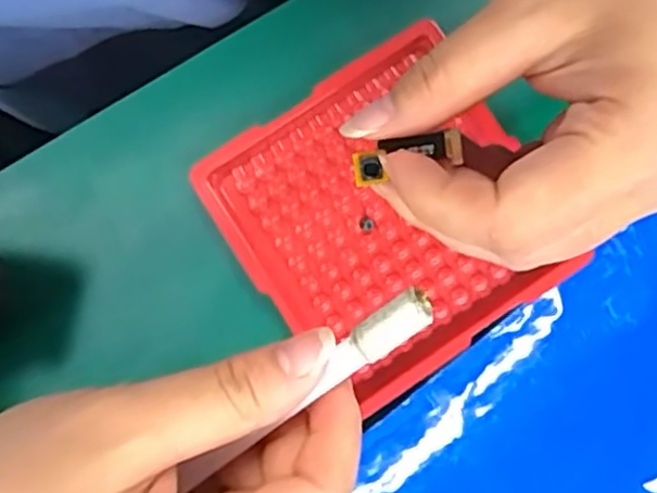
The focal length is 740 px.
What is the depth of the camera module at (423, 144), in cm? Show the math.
Edges: (353, 168), (463, 144)
Physical size ≈ 2.9 cm
Size in pixels = √((463 − 353)² + (168 − 144)²) = 113 px
Distance from the camera = focal length × physical size / size in pixels = 740 × 2.9 / 113 = 19.0 cm
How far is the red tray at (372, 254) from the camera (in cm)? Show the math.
Edges: (306, 96), (470, 343)
Physical size ≈ 10.1 cm
Size in pixels = √((470 − 306)² + (343 − 96)²) = 296 px
Distance from the camera = focal length × physical size / size in pixels = 740 × 10.1 / 296 = 25.2 cm
